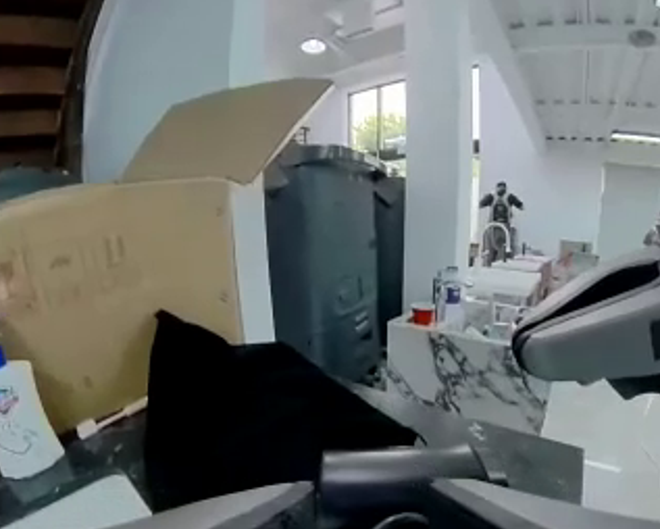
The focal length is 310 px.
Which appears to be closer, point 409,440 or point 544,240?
point 409,440

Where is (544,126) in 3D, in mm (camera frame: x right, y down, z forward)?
(3252, -2337, 4205)

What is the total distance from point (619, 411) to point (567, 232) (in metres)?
4.22

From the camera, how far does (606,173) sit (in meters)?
4.18

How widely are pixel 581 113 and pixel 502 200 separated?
5.636 ft

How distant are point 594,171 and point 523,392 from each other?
5717 mm

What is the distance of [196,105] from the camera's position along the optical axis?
73.3 cm

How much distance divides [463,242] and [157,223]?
119.2 cm

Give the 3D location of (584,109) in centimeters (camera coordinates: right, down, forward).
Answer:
(333.4, -231.4, 338.9)

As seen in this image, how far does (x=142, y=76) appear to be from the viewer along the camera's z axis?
1.03 m

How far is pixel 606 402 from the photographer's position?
1.51 meters

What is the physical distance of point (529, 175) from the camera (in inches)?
193.10

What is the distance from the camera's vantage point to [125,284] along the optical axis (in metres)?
0.35

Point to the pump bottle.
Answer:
(7,411)

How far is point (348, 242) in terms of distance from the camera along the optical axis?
3.680 ft

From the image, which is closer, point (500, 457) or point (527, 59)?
point (500, 457)

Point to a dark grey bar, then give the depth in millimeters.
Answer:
[400, 469], 155 millimeters

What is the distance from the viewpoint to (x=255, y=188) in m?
0.76

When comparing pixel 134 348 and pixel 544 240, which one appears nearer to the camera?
pixel 134 348
